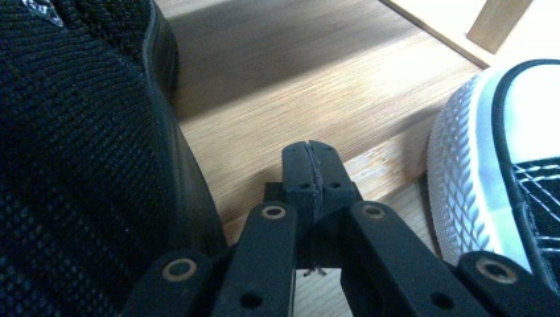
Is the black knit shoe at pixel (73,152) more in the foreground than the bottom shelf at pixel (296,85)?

Yes

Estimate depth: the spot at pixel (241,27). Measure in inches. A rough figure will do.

Approximately 7 inches

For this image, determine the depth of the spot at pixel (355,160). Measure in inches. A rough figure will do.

Approximately 5 inches

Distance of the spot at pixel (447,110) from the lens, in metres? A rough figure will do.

Approximately 0.11 metres

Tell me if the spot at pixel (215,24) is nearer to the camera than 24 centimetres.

Yes

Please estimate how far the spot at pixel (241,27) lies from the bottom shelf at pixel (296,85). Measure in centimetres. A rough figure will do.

Approximately 6 centimetres

